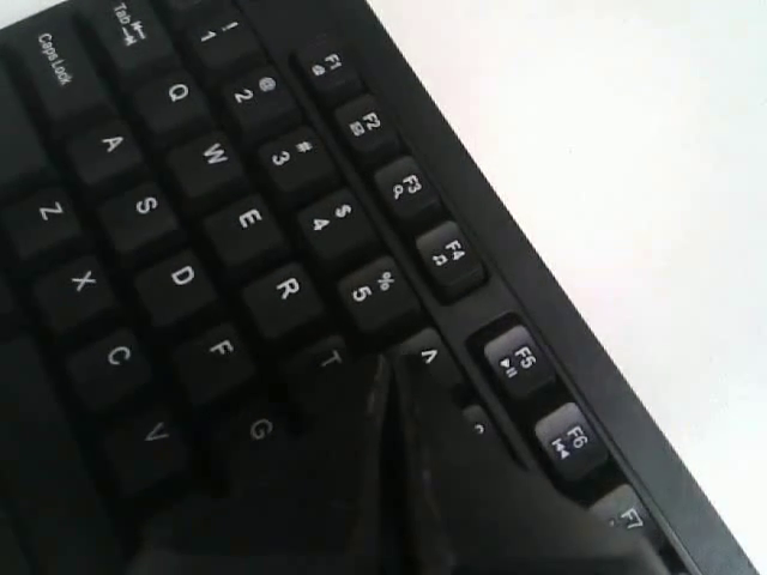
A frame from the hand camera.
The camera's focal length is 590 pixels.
For the tool tip to get to the keyboard at (246, 209), move it 3 centimetres left, 4 centimetres up and 3 centimetres forward.
